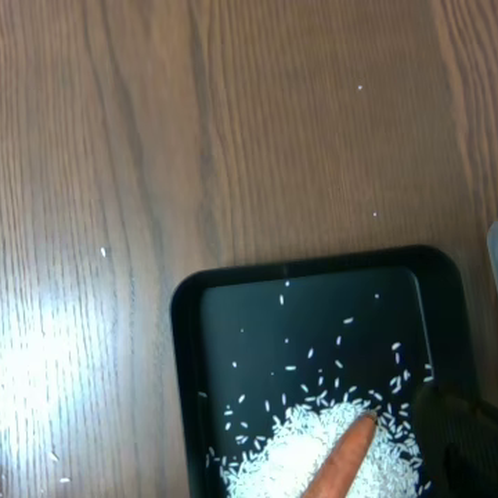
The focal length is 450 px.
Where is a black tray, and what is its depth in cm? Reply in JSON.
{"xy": [393, 288], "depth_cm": 32.2}
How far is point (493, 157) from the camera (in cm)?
33.3
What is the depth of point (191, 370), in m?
0.319
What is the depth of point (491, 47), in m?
0.343
